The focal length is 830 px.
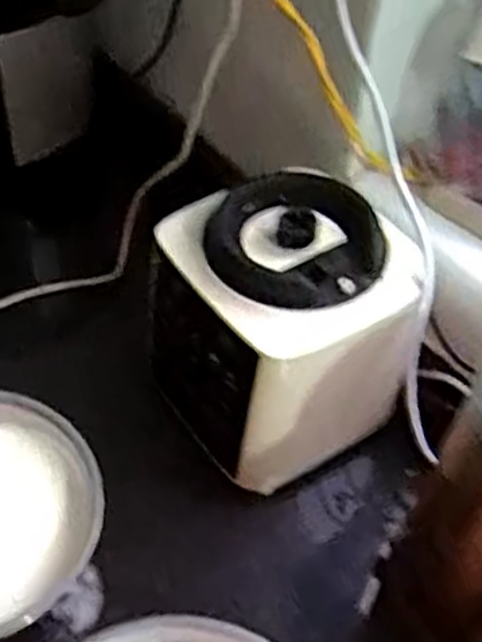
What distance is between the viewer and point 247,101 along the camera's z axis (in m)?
1.045

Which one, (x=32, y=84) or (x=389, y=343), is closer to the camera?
(x=389, y=343)

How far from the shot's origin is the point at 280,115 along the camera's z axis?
107.1 cm

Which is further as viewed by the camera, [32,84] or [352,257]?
[32,84]

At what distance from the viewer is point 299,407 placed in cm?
65.6

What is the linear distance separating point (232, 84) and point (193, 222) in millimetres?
409

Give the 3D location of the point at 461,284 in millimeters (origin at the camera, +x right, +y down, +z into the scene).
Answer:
(183, -31, 711)

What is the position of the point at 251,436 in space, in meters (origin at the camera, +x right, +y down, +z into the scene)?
(0.007, 0.092, 0.664)

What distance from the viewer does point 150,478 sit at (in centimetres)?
83.1

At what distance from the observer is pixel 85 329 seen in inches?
43.24

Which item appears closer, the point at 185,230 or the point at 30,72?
the point at 185,230

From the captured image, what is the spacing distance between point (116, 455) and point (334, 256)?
0.339 meters

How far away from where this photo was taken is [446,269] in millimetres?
713

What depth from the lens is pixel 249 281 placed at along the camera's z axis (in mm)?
628

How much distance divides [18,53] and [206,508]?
1.629 feet

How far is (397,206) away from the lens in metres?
0.759

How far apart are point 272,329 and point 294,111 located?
525 mm

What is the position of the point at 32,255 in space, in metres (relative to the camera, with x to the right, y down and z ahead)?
(-0.265, -0.084, 1.033)

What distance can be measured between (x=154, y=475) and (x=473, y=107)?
454mm

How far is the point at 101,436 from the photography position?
0.900m

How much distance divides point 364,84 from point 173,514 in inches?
16.51
